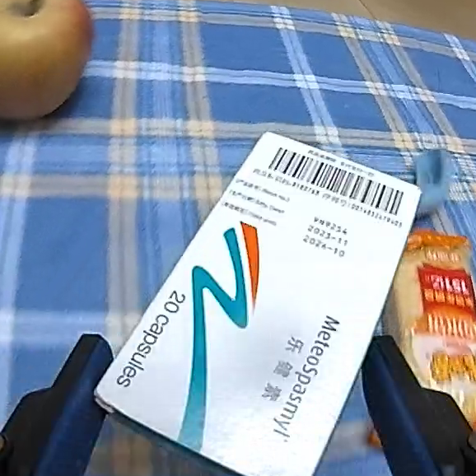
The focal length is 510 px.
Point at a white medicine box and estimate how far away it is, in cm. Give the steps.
Position in the image: (258, 313)
Edge pixels: (186, 247), (372, 337)
Size in the image = sqrt((372 - 186)^2 + (337 - 247)^2) = 207 px
True size ≈ 4.8 cm
Depth = focal length * true size / size in the image = 510 * 4.8 / 207 = 11.8 cm
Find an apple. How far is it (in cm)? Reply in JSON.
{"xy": [23, 58], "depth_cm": 19.5}
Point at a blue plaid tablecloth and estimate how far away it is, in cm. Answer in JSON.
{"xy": [52, 263], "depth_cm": 18.4}
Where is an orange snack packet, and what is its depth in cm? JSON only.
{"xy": [443, 329], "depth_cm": 17.2}
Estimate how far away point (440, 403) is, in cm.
8.7
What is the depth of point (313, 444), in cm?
9.2
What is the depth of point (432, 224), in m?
0.236
